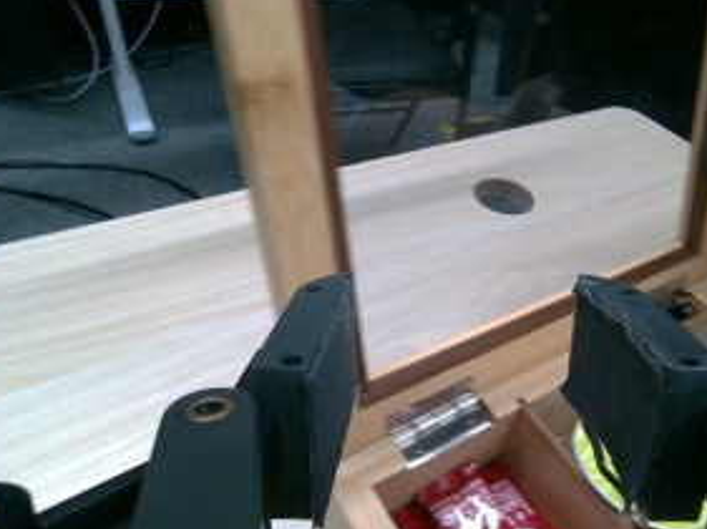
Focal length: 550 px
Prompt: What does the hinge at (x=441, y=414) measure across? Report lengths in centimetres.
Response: 1.9 cm, roughly.

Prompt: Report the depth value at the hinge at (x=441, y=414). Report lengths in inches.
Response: Looks like 8.0 in.

